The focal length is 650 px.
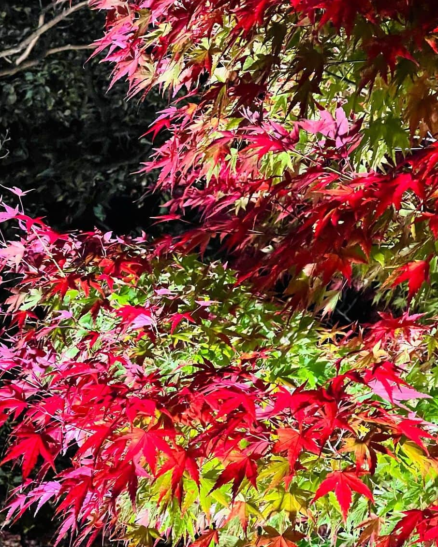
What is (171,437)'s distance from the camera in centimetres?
131

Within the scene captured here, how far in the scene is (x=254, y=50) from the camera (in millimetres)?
2185

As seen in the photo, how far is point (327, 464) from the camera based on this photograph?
1.68 metres

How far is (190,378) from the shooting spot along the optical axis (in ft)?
5.03

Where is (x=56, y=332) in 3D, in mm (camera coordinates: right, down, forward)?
(-558, 203, 2217)

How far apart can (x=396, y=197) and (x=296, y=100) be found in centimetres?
33

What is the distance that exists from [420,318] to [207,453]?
1038 millimetres

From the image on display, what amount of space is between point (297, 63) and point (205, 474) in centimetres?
100

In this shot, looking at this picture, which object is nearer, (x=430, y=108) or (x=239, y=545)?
(x=430, y=108)

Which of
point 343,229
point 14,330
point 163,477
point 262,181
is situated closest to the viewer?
point 343,229

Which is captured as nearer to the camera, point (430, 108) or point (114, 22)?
point (430, 108)

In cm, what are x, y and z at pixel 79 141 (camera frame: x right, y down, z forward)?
(-105, -99, 486)

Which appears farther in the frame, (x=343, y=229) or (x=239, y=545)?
(x=239, y=545)

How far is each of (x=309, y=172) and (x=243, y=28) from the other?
376 millimetres

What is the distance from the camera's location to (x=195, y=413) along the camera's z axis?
1.44 meters

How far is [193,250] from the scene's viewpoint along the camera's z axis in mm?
4093

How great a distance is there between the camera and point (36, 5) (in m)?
5.00

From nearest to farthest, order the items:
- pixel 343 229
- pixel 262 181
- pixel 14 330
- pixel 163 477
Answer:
pixel 343 229 → pixel 163 477 → pixel 262 181 → pixel 14 330

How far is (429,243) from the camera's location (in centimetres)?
152

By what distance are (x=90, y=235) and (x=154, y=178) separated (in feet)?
8.48

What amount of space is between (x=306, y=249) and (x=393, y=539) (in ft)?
2.07

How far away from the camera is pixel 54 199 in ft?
15.0

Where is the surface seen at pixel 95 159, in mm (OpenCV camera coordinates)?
(-893, -827, 4715)
